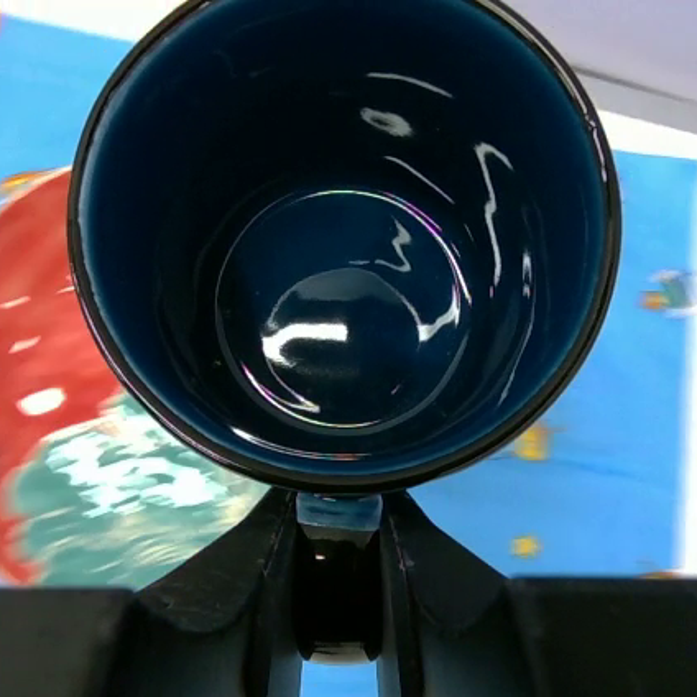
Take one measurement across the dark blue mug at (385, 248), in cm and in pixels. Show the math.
True size ~ 8.9 cm
Opposite edges: (69, 248), (618, 248)
Size in the image = 618 - 69 = 549 px
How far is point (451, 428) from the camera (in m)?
0.118
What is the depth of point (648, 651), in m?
0.031
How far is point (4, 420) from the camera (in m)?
0.288
